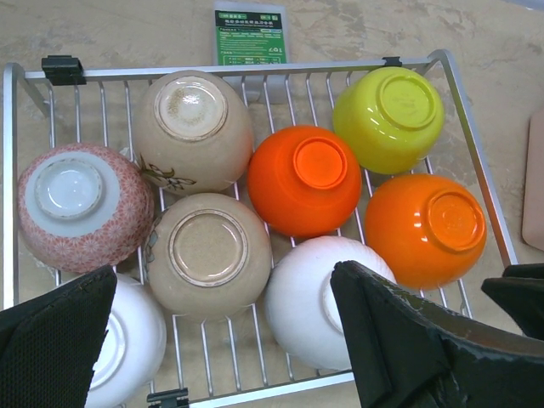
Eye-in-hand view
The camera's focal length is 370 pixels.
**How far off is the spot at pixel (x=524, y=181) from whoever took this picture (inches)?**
About 19 inches.

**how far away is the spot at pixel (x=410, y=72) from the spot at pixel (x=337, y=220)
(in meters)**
About 0.17 meters.

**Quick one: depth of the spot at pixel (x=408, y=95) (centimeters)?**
About 36 centimeters.

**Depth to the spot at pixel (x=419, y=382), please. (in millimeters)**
About 82 millimeters.

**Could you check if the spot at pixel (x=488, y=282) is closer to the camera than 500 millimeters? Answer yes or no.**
Yes.

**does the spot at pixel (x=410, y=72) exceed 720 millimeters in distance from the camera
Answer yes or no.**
No.

